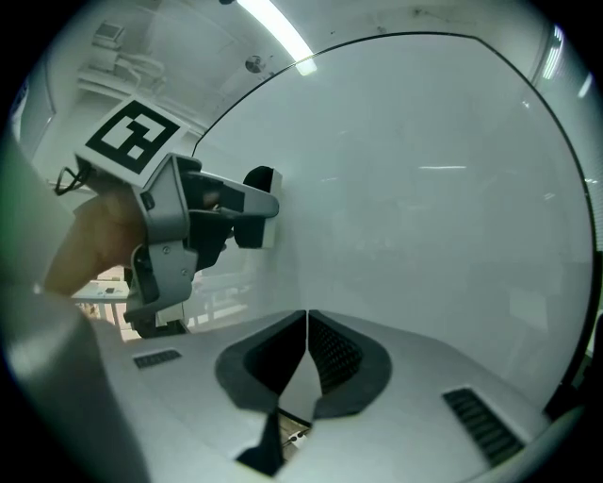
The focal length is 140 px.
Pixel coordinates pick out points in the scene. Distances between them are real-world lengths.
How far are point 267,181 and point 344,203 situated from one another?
0.336ft

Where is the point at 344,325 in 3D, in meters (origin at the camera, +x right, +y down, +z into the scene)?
(0.024, 0.051, 0.076)

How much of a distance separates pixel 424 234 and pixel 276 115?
0.338m

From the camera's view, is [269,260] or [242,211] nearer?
[242,211]

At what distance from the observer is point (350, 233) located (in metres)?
0.153

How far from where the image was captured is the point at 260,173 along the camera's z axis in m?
0.179

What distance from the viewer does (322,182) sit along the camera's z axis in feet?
0.576

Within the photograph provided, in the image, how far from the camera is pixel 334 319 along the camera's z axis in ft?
0.280

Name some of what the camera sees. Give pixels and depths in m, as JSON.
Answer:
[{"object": "eraser", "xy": [261, 180], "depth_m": 0.178}, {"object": "whiteboard", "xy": [424, 190], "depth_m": 0.117}]

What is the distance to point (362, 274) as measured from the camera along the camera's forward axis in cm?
14.3

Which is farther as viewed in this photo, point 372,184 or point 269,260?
point 269,260

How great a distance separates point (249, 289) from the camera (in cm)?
22.4

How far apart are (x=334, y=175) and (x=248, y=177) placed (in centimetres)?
12.0

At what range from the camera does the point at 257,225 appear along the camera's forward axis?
0.167 m

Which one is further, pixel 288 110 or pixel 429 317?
pixel 288 110

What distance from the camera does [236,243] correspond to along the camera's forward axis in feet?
0.828

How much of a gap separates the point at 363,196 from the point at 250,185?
0.486 feet

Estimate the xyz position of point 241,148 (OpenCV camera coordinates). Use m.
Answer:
(-0.149, -0.217, 0.287)
